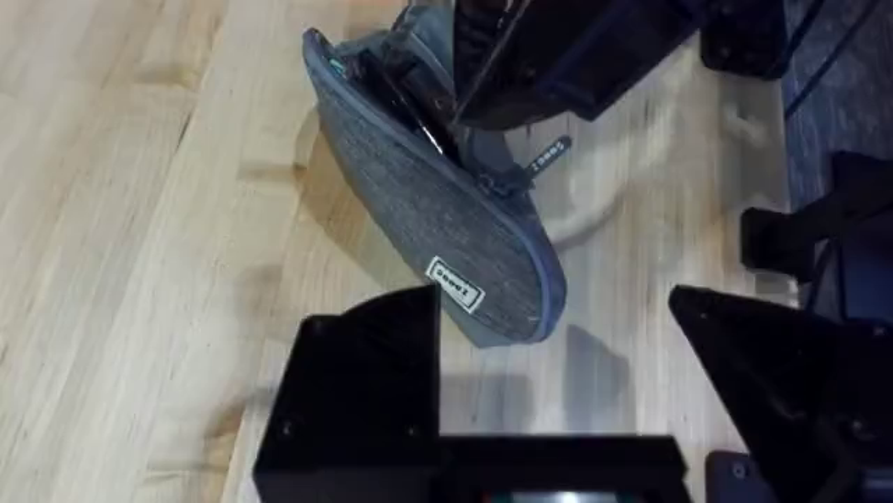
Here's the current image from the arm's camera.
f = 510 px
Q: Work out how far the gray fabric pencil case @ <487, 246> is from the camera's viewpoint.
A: 27.4 cm
